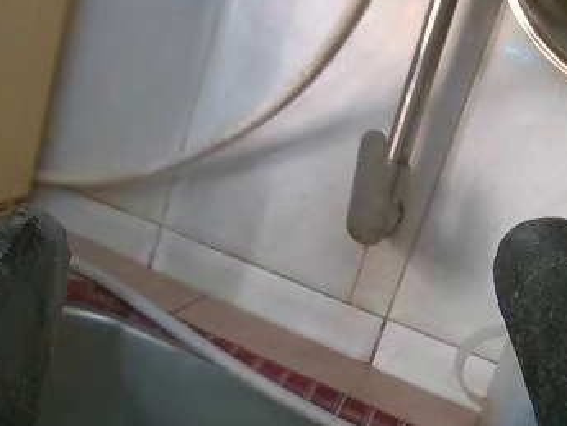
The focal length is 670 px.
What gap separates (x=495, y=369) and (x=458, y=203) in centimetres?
10.8

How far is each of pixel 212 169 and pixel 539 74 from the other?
0.235 metres

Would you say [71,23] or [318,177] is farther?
[71,23]

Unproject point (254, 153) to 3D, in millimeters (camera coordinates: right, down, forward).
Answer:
(-22, -45, 493)

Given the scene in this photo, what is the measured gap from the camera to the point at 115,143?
52.6cm

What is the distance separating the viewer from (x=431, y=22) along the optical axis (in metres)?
0.415

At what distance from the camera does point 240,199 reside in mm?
500

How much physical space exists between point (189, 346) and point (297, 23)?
9.39 inches

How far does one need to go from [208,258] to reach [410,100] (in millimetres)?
195

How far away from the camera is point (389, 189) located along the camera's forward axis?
0.403 meters

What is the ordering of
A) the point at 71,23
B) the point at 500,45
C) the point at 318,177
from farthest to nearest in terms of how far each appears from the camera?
the point at 71,23
the point at 318,177
the point at 500,45

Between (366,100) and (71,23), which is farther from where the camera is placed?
(71,23)

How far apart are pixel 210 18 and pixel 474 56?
0.192m

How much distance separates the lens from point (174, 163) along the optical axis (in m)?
0.502

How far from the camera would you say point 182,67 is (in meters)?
0.504

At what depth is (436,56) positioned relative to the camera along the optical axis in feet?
1.371

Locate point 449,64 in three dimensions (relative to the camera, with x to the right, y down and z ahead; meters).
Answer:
(0.108, -0.098, 0.444)

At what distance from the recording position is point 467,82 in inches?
17.40

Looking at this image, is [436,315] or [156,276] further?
[156,276]

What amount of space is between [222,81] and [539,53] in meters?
0.217

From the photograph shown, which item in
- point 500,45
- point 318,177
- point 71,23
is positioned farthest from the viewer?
point 71,23

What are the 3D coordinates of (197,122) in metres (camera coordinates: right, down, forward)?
(-0.067, -0.070, 0.504)

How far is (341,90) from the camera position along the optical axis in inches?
18.42
